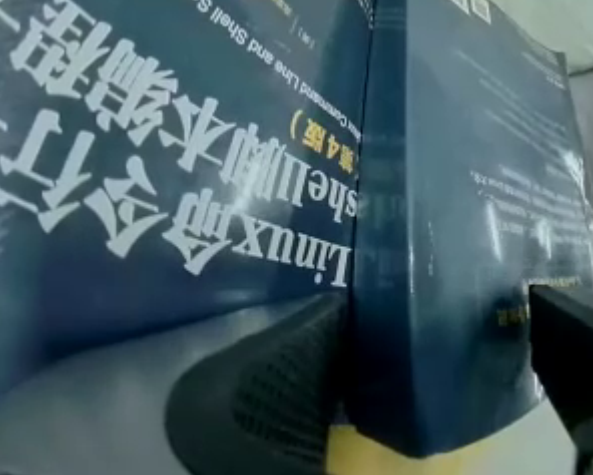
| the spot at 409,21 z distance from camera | 11.3 cm |
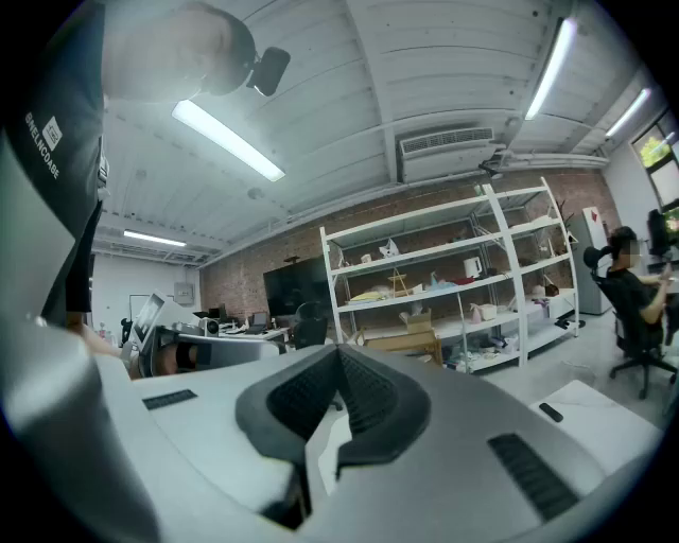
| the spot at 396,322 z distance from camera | 210.9 cm |
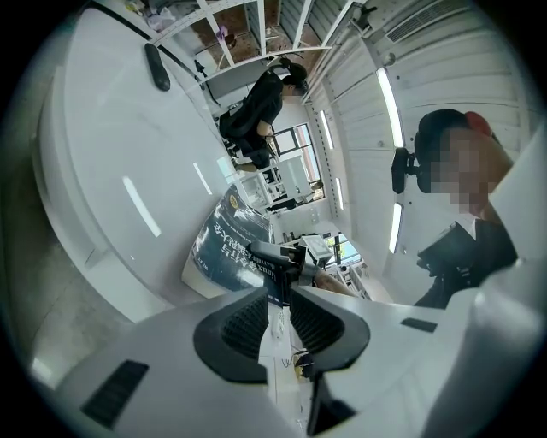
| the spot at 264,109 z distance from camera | 93.2 cm |
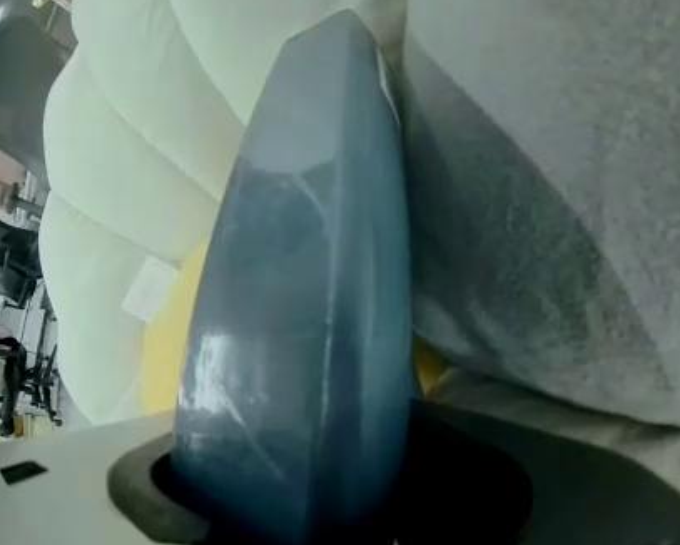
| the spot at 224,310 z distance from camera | 6.3 cm |
